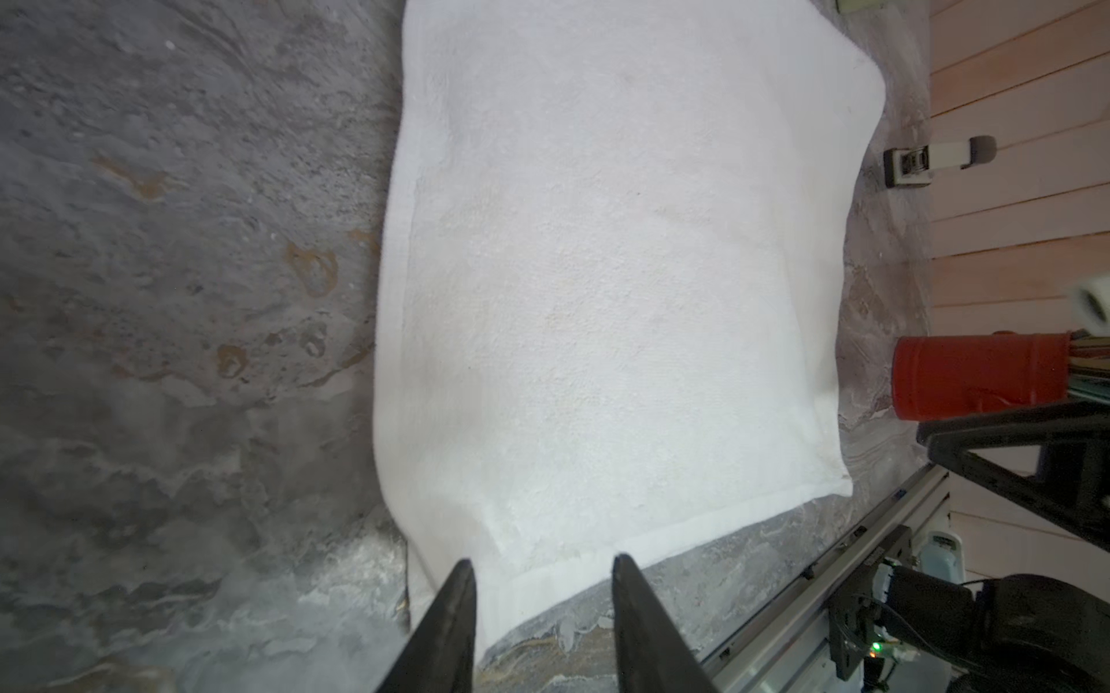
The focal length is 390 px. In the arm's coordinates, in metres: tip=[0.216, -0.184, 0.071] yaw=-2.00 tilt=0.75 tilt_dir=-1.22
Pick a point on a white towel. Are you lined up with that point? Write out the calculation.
White towel: at (630, 148)
Spot straight below the gripper: (448, 507)
Offset right in the picture ≈ 0.089 m
Offset up in the picture ≈ 0.150 m
Picture right, in the arm's axes = (cos(yaw), sin(yaw)) = (cos(-2.00), sin(-2.00)) = (-0.416, -0.909)
Picture up, in the arm's axes = (-sin(yaw), cos(yaw)) = (0.909, -0.416)
Move = offset right × picture right + offset up × picture up = 0.089 × (-0.416, -0.909) + 0.150 × (0.909, -0.416) = (0.099, -0.143) m
Goal = tip + move = (0.216, -0.184) + (0.099, -0.143) = (0.315, -0.327) m
Distance to move = √(0.099² + (-0.143)²) = 0.174 m
Lined up (within 0.02 m)? 0.174 ≥ 0.02, so no
